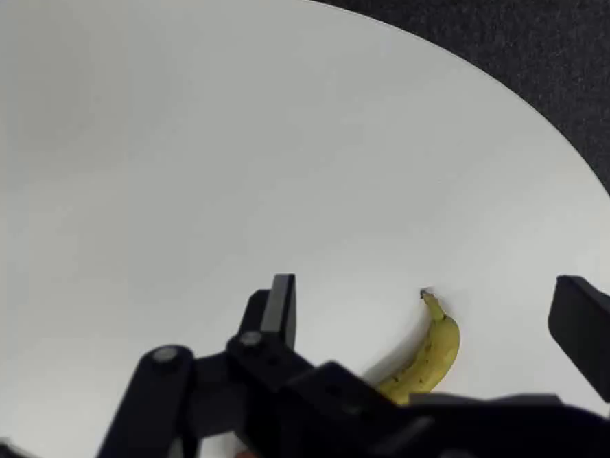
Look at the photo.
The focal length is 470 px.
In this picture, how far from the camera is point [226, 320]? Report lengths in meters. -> 0.506 meters
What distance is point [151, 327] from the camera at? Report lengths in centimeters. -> 49.9 centimeters
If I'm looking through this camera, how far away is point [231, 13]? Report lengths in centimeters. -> 38.9 centimeters
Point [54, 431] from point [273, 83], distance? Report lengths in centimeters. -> 45.2 centimeters
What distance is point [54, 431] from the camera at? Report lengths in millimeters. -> 539 millimeters
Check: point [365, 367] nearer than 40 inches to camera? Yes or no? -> Yes
